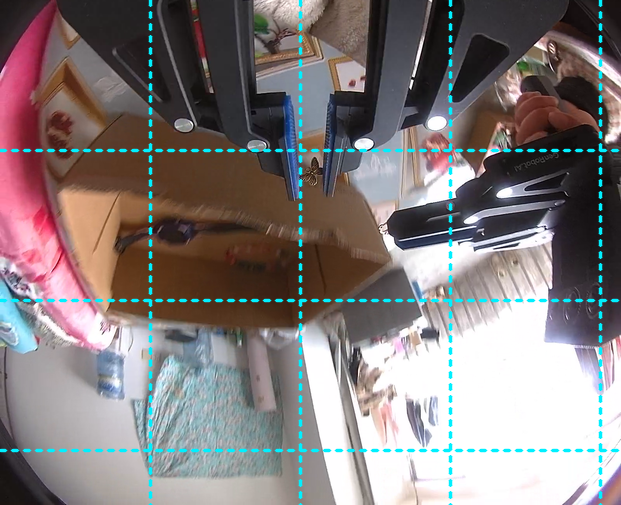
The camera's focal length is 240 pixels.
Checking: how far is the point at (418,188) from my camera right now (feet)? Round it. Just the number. 1
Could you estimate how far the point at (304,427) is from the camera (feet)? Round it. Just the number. 5
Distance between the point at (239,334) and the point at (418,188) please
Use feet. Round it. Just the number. 7
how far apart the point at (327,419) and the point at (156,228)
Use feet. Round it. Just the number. 6
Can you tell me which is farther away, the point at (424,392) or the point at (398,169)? point at (424,392)
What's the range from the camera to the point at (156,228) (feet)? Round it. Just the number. 1
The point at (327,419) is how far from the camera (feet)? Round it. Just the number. 5
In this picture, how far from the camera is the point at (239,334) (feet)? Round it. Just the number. 7
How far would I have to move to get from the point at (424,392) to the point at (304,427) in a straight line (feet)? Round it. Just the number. 5
